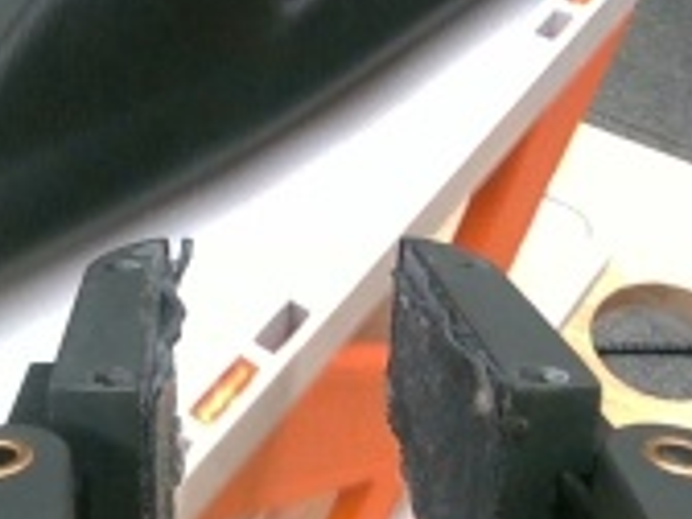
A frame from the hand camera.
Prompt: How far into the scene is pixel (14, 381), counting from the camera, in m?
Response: 0.128 meters from the camera.

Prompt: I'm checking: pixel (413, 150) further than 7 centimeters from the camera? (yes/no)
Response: yes

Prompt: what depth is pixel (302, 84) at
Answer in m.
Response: Approximately 0.144 meters.

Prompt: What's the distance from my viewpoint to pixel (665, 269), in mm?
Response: Somewhere near 353 millimeters.

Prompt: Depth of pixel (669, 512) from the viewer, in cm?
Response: Close to 6.6 centimeters.

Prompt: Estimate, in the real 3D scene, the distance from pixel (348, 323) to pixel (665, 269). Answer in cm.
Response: That's roughly 24.2 centimeters.

